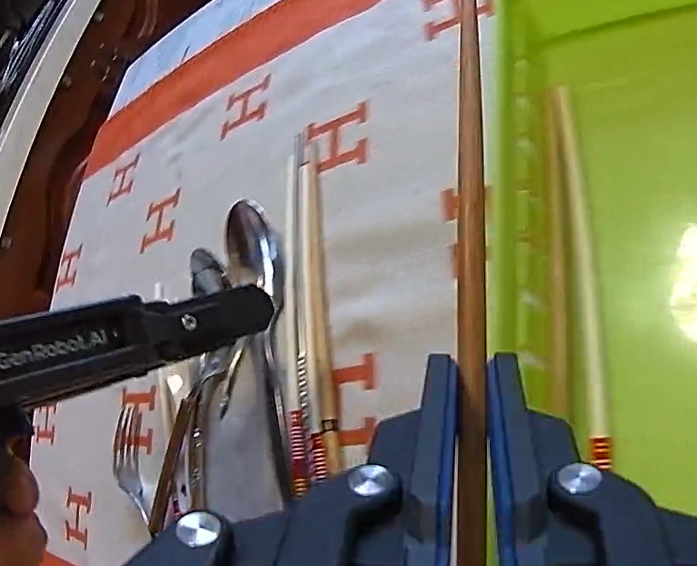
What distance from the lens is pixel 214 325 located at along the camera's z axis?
22.2cm

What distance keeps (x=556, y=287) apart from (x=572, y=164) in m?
0.052

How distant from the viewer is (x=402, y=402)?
226mm

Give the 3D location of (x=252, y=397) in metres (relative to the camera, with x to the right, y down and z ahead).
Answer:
(-0.051, 0.059, 0.283)

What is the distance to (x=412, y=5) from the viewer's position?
1.030 ft

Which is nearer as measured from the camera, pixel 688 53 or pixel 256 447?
pixel 688 53

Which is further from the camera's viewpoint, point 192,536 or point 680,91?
point 680,91

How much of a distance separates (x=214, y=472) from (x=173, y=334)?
115 mm

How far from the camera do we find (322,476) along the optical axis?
0.232 metres

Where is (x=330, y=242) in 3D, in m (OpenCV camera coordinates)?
(-0.009, -0.021, 0.283)

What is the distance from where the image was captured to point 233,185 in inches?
14.12

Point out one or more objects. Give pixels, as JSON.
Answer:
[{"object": "brown chopstick", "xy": [468, 182]}]

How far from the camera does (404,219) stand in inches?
10.14

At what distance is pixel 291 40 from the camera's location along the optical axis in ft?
1.269

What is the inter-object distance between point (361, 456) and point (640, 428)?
11.6 centimetres

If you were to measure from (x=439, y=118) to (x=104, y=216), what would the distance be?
35.7cm

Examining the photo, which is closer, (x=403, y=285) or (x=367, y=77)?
(x=403, y=285)

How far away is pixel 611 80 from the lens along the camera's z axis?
0.208 m
